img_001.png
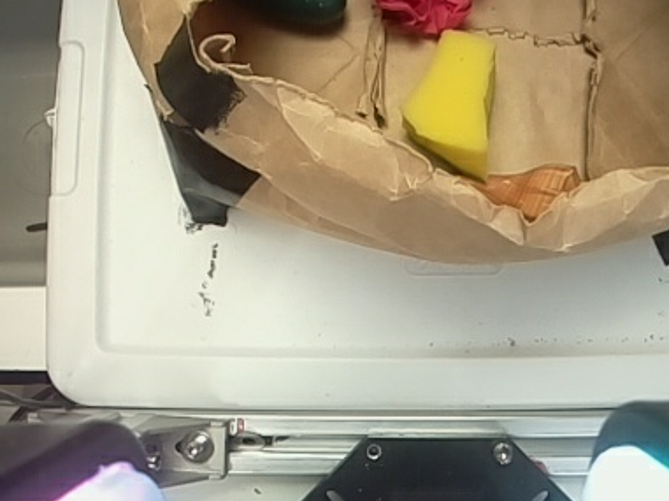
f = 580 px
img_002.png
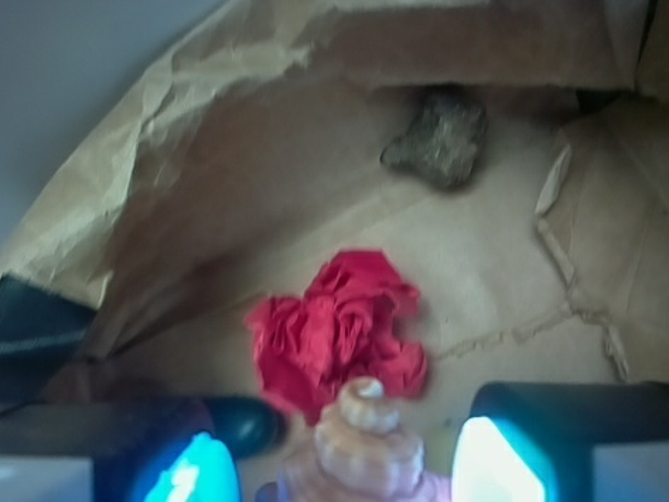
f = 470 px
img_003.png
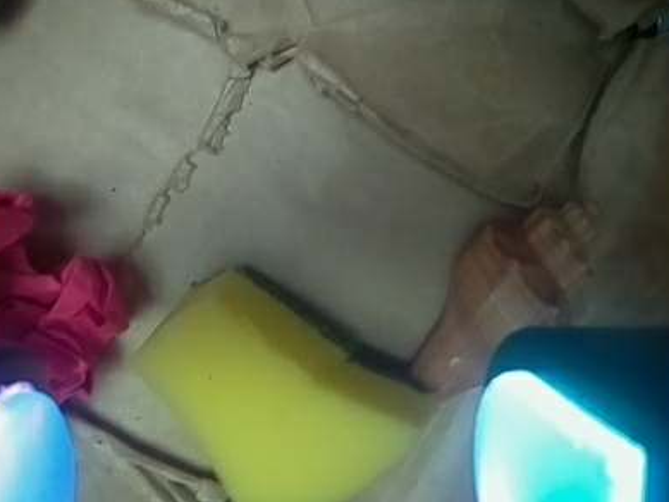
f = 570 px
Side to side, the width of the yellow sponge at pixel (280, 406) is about fifty-seven millimetres.
